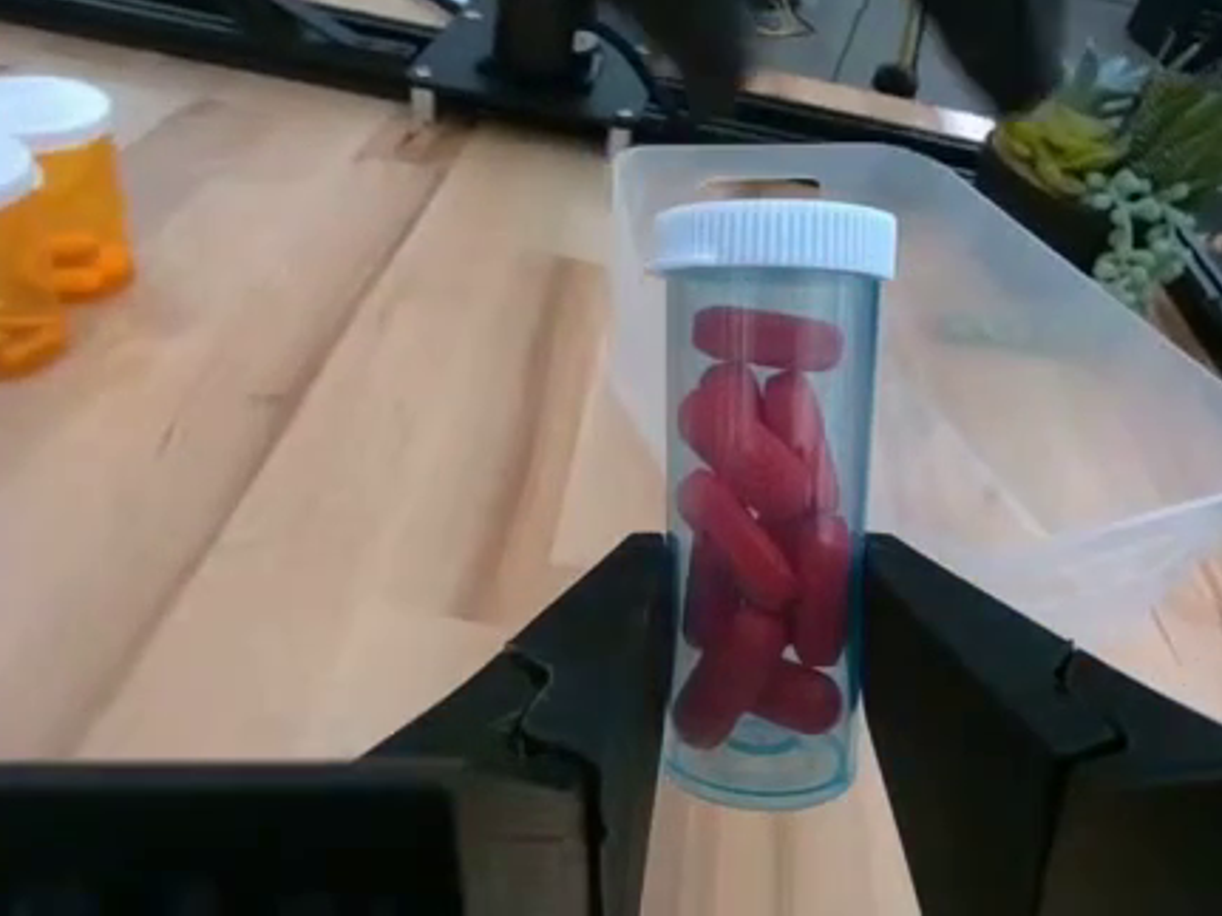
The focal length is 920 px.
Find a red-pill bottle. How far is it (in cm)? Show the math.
Location: (775, 265)
Opposite edges: (774, 199), (774, 809)
Apparent span = 809 − 199 = 610 px
Physical span ≈ 6.4 cm
Depth = focal length × physical span / apparent span = 920 × 6.4 / 610 = 9.7 cm
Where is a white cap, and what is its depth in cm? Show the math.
Location: (730, 233)
Opposite edges: (660, 232), (895, 241)
Apparent span = √((895 − 660)² + (241 − 232)²) = 235 px
Physical span ≈ 2.5 cm
Depth = focal length × physical span / apparent span = 920 × 2.5 / 235 = 9.8 cm
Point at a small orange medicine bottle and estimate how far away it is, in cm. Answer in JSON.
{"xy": [43, 109], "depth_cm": 29.5}
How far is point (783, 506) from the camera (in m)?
0.096
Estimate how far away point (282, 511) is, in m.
0.273
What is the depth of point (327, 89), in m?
0.503
